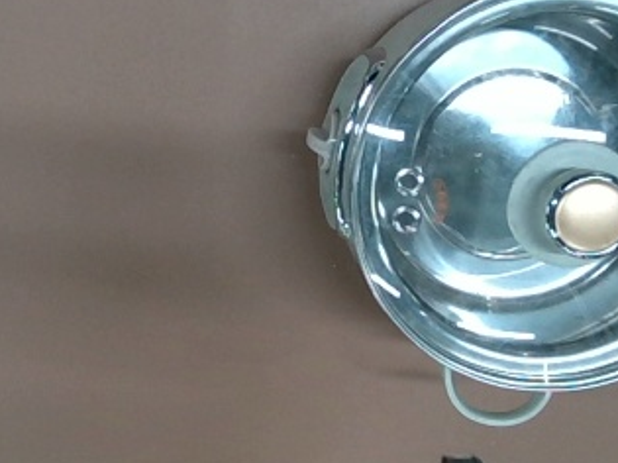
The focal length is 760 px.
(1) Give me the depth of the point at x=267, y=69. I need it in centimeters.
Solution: It's 54.7 centimeters away.
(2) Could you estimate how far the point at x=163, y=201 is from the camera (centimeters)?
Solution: The depth is 56.9 centimeters.
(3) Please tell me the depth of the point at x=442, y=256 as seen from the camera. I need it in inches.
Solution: It's 20.9 inches away.
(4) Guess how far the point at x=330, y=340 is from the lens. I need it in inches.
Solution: That's 23.5 inches.
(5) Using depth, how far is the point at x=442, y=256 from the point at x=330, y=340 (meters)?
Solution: Approximately 0.121 meters.
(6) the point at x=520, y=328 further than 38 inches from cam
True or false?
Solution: False.
